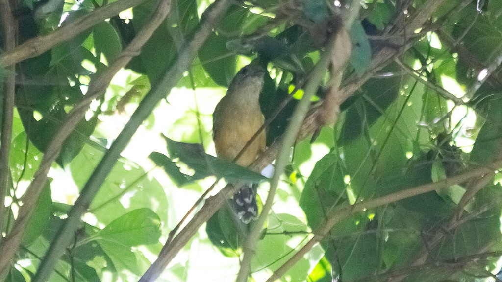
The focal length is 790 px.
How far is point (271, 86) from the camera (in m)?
0.763
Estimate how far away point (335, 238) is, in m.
0.755
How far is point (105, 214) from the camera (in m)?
0.787
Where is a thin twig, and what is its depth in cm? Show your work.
Position in the image: (429, 83)
Endpoints: (394, 60), (463, 104)
Apparent size = √((463 - 394)² + (104 - 60)²) = 82 px
True size ≈ 7.5 cm
Distance from the camera = focal length · true size / apparent size = 790 · 7.5 / 82 = 72.3 cm
